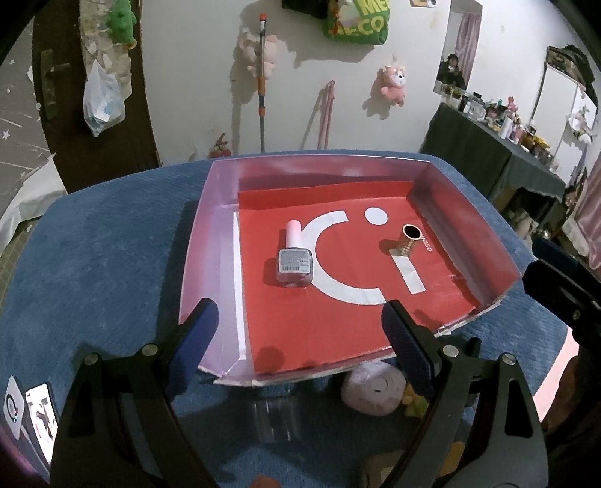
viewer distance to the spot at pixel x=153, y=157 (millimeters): 1175
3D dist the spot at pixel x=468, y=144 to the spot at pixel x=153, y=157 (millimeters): 1898
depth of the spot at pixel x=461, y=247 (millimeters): 260
